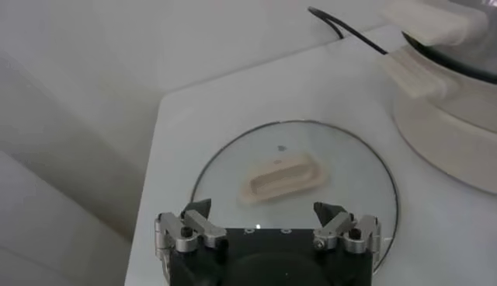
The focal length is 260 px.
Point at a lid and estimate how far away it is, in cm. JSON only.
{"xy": [330, 163], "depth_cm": 35.8}
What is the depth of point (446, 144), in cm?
28.3
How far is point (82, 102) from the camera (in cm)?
57.3
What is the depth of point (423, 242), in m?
0.266
